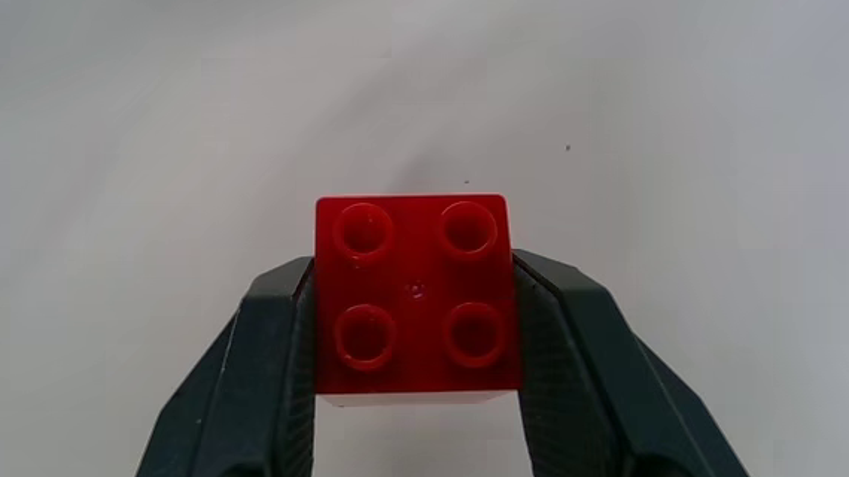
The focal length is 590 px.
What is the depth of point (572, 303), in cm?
7.3
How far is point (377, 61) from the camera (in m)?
0.191
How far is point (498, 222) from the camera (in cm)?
9.1
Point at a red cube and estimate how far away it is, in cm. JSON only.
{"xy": [416, 307], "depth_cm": 8.8}
